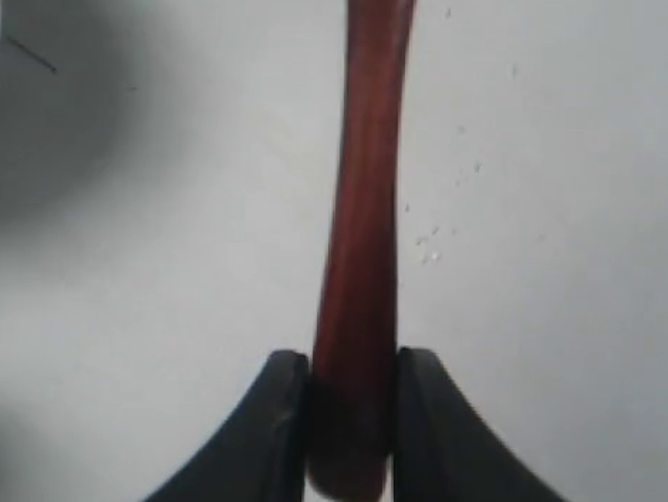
Let me know the depth of the spot at <230, 381>. Answer in a sentence. -> In this image, the depth of the spot at <230, 381> is roughly 32.3 cm.
Find the depth of the reddish-brown wooden spoon located at <367, 185>. Answer in a sentence. -> Relative to the camera, the reddish-brown wooden spoon located at <367, 185> sits at a depth of 10.0 cm.
Which one is deeper in the image, the spot at <304, 70> or the spot at <658, 56>? Answer in a sentence. -> Given the spot at <658, 56> and the spot at <304, 70>, the farther one from the lens is the spot at <658, 56>.
depth from camera for the spot at <127, 423>
Answer in a sentence. -> The distance from the camera to the spot at <127, 423> is 31.3 cm.
Distance of the spot at <655, 24> from the lens? Answer in a sentence. -> The z-distance from the camera to the spot at <655, 24> is 34.0 cm.
distance from the spot at <127, 423> to the spot at <655, 24>? Answer in a sentence. -> A string stretched from the spot at <127, 423> to the spot at <655, 24> would measure 31.2 cm.
how far away is the spot at <229, 67> from the camera in this shot
Answer in a sentence. -> The distance from the camera to the spot at <229, 67> comes out to 28.6 cm.
